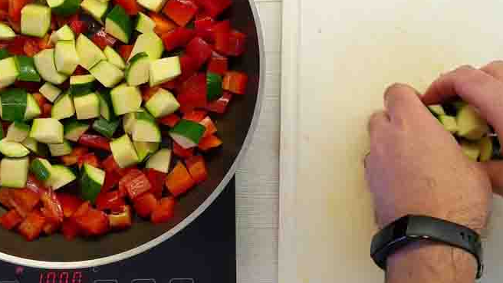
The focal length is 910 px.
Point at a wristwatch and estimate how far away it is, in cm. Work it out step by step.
Pixel: (425, 232)
Edges: (373, 237), (479, 238)
Span in the image = sqrt((479 - 373)^2 + (238 - 237)^2) = 106 px
Actual span: about 7.0 cm
Distance from the camera = focal length * actual span / span in the image = 910 * 7.0 / 106 = 60.1 cm
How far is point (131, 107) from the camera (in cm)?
65.6
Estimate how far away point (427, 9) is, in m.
0.70
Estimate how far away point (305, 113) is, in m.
0.69
